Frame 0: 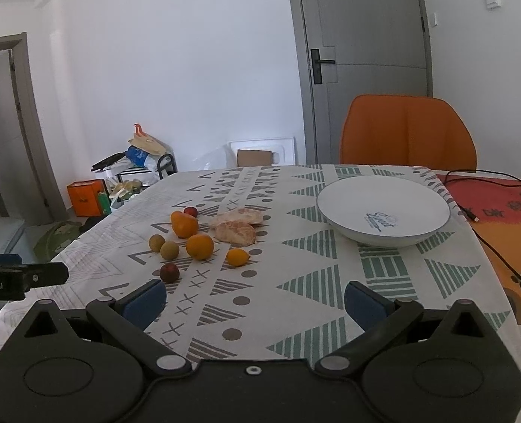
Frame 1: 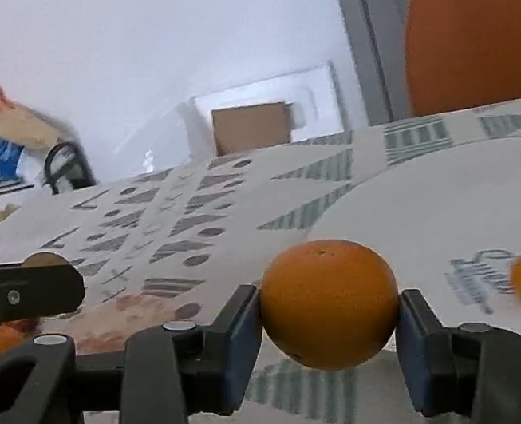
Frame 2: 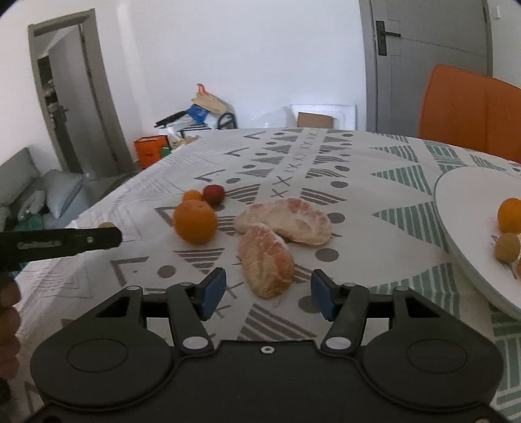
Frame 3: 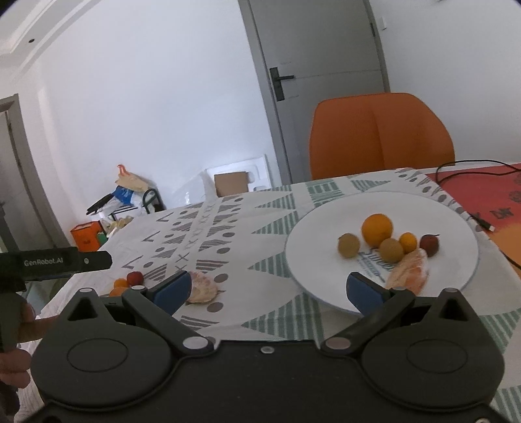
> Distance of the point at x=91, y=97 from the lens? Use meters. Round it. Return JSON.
{"estimate_m": 1.5}
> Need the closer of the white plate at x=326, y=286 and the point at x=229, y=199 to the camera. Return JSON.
{"estimate": "white plate at x=326, y=286"}
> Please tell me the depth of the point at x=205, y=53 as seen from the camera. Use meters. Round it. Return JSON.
{"estimate_m": 1.4}
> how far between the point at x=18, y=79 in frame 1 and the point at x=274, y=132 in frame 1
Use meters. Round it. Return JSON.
{"estimate_m": 1.0}
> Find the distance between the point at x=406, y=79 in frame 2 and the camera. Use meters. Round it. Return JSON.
{"estimate_m": 1.1}
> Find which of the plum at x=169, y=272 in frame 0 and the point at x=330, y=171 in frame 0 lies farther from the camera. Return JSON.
{"estimate": "point at x=330, y=171 in frame 0"}
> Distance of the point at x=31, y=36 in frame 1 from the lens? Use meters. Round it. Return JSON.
{"estimate_m": 1.9}
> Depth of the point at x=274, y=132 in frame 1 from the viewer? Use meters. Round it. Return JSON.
{"estimate_m": 1.8}
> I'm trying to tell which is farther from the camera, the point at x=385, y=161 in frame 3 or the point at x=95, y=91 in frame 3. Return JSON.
{"estimate": "point at x=95, y=91 in frame 3"}
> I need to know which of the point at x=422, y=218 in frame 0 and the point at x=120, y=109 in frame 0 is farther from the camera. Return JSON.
{"estimate": "point at x=120, y=109 in frame 0"}
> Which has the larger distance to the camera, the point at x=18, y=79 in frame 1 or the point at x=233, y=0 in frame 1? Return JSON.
{"estimate": "point at x=18, y=79 in frame 1"}
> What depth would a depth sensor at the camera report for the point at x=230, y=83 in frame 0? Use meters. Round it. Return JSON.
{"estimate_m": 1.8}
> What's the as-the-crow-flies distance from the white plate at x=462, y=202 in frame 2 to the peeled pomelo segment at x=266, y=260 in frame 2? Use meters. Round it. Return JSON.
{"estimate_m": 0.2}
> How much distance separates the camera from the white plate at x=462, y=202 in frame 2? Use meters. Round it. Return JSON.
{"estimate_m": 0.2}
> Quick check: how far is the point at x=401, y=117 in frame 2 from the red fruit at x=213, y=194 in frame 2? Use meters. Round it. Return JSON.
{"estimate_m": 1.5}
